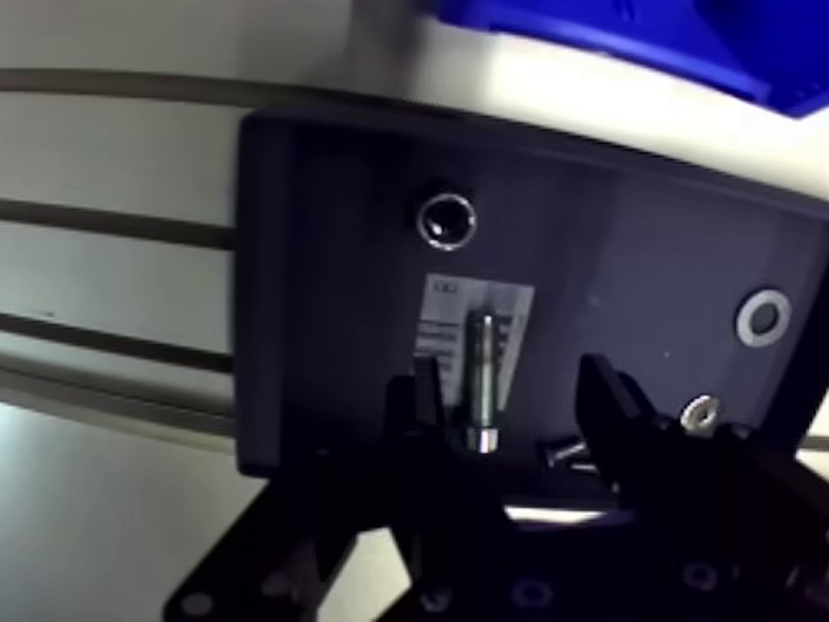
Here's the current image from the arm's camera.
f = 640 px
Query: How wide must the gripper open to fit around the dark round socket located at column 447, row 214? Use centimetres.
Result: 1.8
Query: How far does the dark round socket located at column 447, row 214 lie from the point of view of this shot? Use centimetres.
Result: 18.9
